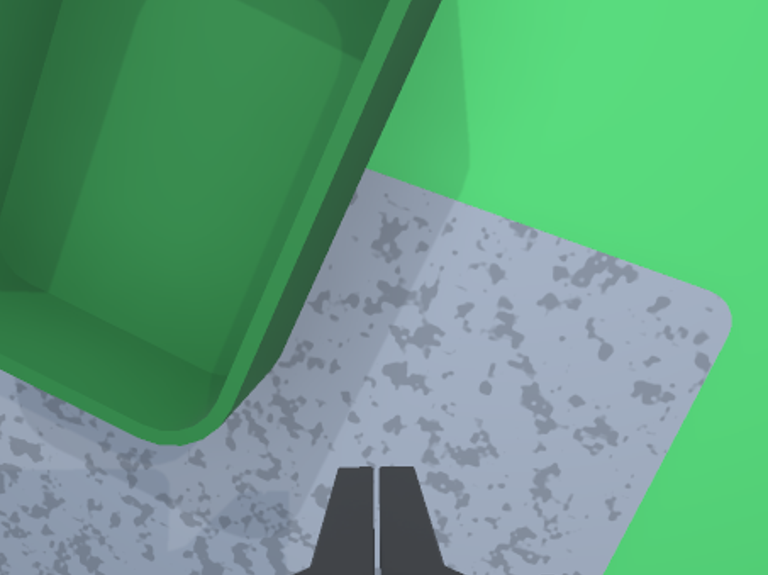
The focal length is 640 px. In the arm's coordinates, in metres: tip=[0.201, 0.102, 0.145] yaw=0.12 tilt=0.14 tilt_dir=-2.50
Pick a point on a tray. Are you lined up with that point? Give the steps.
Tray: at (139, 146)
Spot straight below the gripper: (406, 380)
Error right in the picture ≈ -0.077 m
Error up in the picture ≈ 0.069 m
Picture right, in the arm's axes = (cos(yaw), sin(yaw)) = (cos(0.12), sin(0.12)) = (0.993, 0.120)
Picture up, in the arm's axes = (-sin(yaw), cos(yaw)) = (-0.120, 0.993)
Move = error right · picture right + error up · picture up = -0.077 · (0.993, 0.120) + 0.069 · (-0.120, 0.993) = (-0.085, 0.059) m
Goal = tip + move = (0.201, 0.102) + (-0.085, 0.059) = (0.116, 0.161) m
Length of the move = √((-0.085)² + 0.059²) = 0.103 m
Lined up (within 0.02 m)? 0.103 ≥ 0.02, so no
